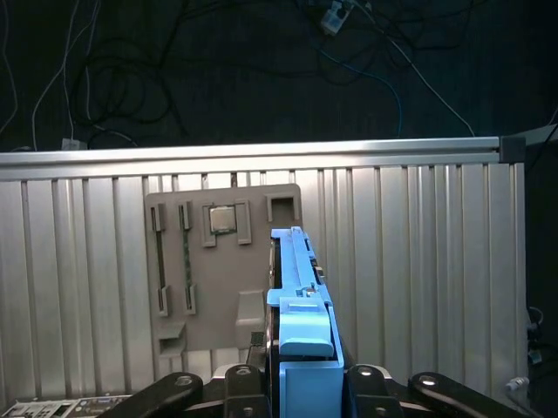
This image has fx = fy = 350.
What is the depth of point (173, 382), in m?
0.099
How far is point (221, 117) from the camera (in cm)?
129.3
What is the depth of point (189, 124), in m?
1.287
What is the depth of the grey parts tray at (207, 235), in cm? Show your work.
True size ~ 21.6 cm
Edges: (221, 189), (231, 346)
Size in the image = sqrt((231 - 221)**2 + (346 - 189)**2) = 157 px
Depth = focal length * true size / size in the image = 350 * 21.6 / 157 = 48.2 cm
